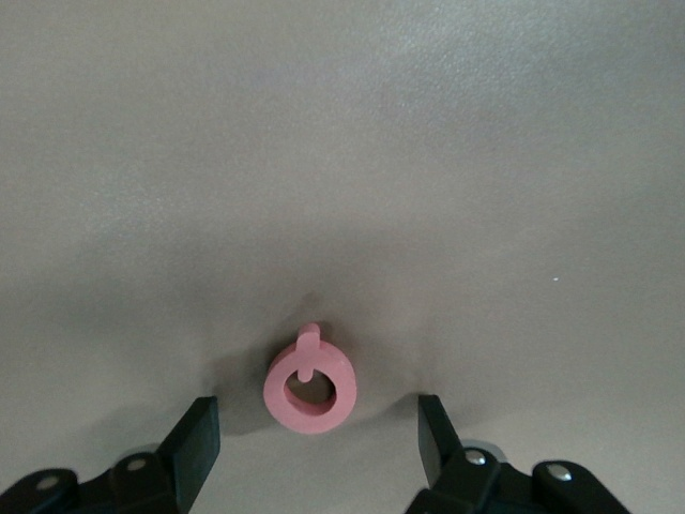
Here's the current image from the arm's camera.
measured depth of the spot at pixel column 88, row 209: 14.2 centimeters
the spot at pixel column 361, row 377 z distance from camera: 15.4 centimeters
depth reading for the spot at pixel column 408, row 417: 15.7 centimeters
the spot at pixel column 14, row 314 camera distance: 15.0 centimeters
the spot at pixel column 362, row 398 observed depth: 15.6 centimeters
